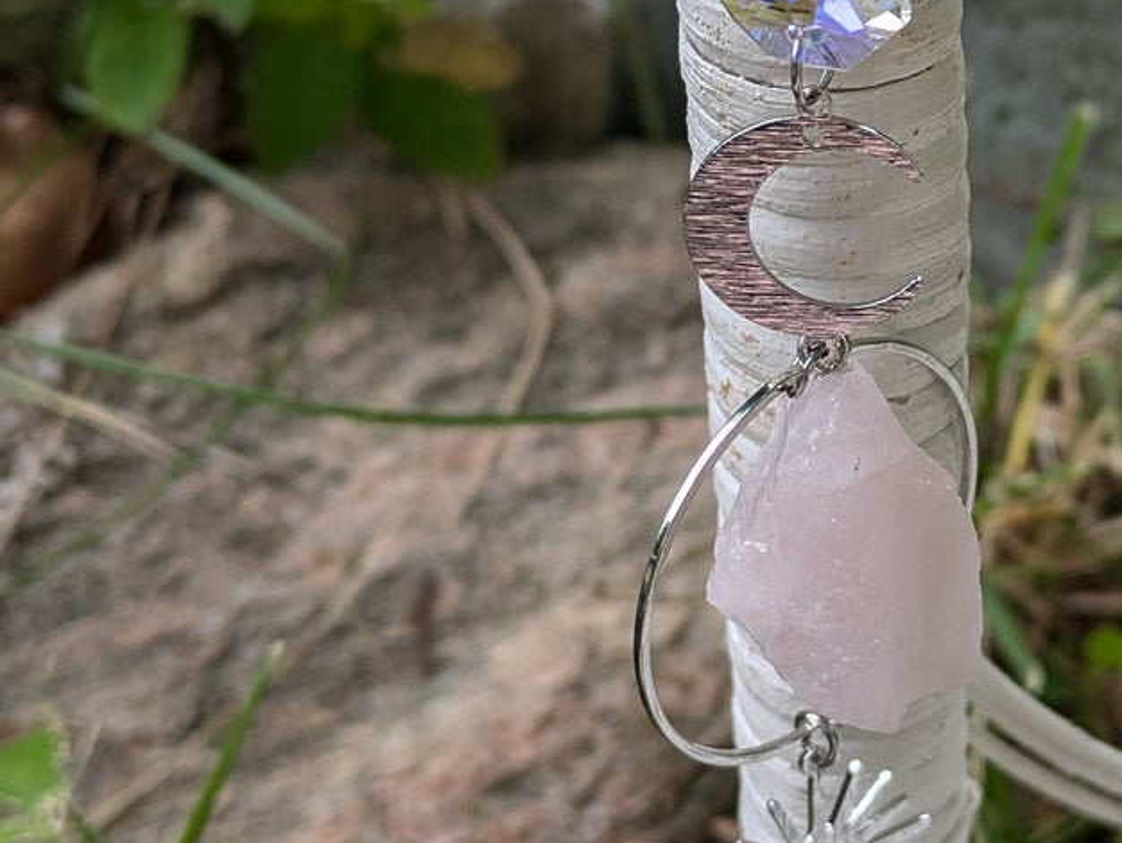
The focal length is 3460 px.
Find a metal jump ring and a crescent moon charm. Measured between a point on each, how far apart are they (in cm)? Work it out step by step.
Metal jump ring: pixel (703, 472), depth ~ 33.3 cm
Crescent moon charm: pixel (739, 241), depth ~ 32.4 cm
Difference in the image plane ~ 2.3 cm
Depth difference = 33.3 - 32.4 = 0.9 cm
Total distance = sqrt(difference in the image plane**2 + depth difference**2) = sqrt(2.3**2 + 0.9**2) = 2.5 cm
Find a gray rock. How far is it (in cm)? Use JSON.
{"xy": [180, 608], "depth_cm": 59.5}
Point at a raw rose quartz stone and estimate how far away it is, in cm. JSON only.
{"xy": [852, 558], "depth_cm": 32.3}
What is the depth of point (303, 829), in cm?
55.3
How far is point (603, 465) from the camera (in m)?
0.62
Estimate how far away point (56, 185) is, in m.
0.67
